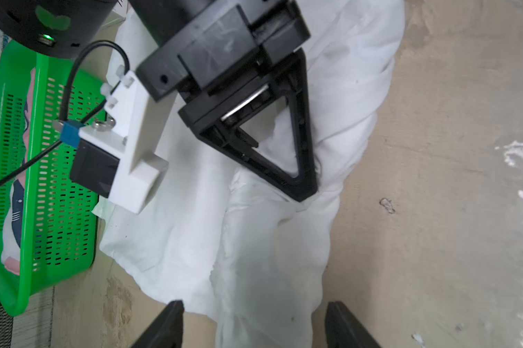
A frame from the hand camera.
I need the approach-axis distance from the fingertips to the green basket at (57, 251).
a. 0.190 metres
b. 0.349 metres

a

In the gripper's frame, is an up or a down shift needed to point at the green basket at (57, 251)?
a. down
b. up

a

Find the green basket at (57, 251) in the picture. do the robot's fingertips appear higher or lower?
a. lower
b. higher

a

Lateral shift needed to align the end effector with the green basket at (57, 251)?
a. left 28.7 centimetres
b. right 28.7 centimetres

a

